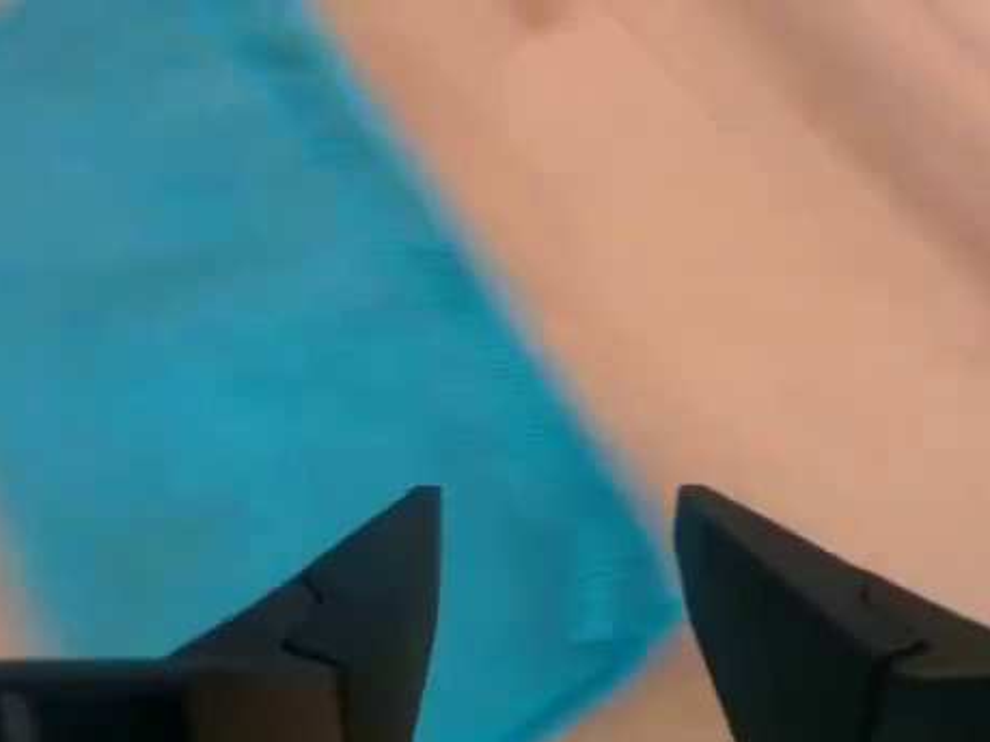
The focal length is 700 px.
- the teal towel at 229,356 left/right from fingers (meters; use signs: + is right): -0.089
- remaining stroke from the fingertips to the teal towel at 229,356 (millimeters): 95
